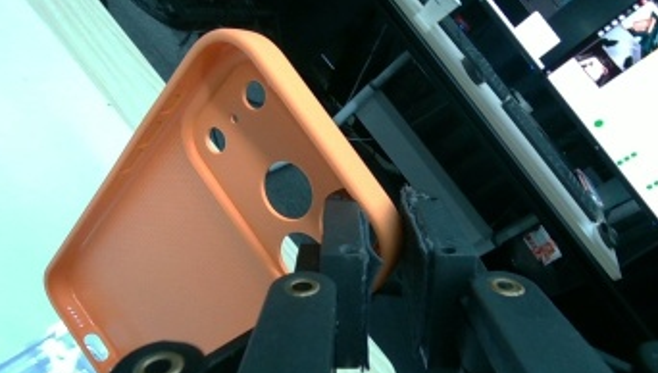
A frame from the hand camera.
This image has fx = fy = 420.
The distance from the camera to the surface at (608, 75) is 1.22m.
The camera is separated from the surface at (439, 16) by 1.12m.
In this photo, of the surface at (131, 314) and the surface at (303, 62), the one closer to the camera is the surface at (131, 314).
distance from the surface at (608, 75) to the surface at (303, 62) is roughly 1.20m
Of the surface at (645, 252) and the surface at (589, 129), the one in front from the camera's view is the surface at (645, 252).
